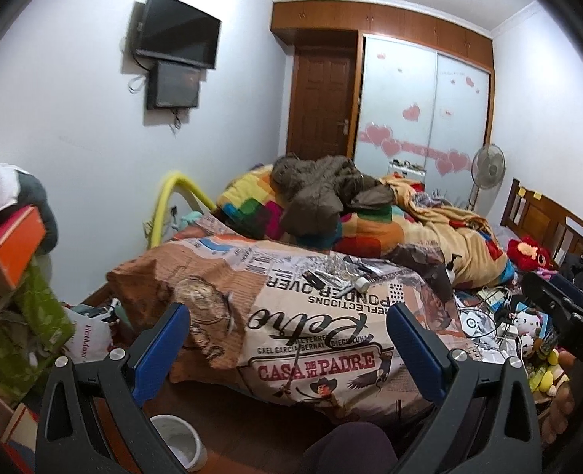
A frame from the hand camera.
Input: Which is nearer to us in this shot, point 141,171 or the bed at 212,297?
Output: The bed at 212,297.
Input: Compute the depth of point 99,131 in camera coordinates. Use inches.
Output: 29.9 inches.
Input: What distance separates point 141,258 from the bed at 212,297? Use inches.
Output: 10.5 inches.
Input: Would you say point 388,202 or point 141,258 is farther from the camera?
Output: Point 388,202.
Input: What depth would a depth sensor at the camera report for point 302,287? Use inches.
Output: 23.4 inches.
